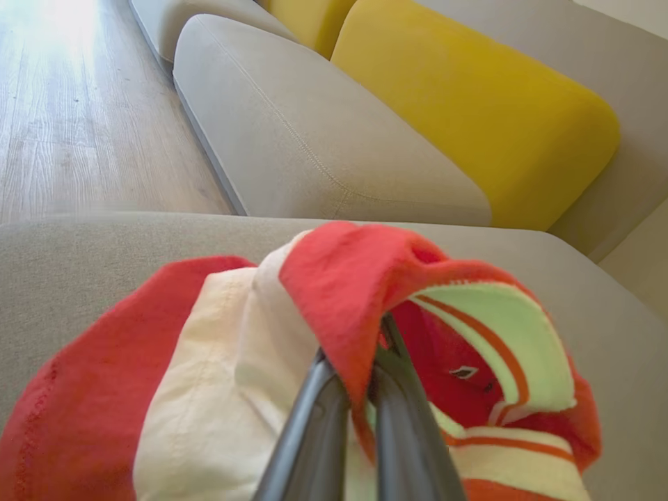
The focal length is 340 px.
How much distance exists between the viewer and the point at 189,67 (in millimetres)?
1112

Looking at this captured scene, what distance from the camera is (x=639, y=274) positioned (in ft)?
2.95

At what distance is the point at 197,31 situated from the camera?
1.08 meters

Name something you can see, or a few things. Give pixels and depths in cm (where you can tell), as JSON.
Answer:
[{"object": "grey sofa cushion", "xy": [304, 140], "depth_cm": 64.9}, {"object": "seat", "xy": [53, 277], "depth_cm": 24.6}, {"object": "red clothing", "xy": [345, 277]}, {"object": "yellow cushion", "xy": [470, 111], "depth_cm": 93.9}]

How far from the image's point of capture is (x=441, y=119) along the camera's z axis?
3.318 ft

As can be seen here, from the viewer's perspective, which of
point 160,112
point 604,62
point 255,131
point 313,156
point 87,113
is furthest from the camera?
point 160,112

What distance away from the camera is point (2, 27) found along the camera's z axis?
1.30 metres

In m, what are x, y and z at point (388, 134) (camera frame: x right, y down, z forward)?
(0.134, -0.282, 0.830)

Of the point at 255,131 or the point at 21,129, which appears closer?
the point at 255,131

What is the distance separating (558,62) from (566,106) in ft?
1.17

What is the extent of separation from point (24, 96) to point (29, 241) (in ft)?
3.62

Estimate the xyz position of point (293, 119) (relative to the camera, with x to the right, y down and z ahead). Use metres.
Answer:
(-0.080, -0.265, 0.700)

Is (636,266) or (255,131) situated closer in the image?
(255,131)

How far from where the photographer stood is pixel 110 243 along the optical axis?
11.19 inches

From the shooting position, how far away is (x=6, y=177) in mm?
778

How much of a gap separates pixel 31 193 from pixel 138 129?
0.43m

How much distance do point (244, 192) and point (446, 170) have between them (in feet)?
1.55

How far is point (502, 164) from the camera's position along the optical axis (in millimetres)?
855
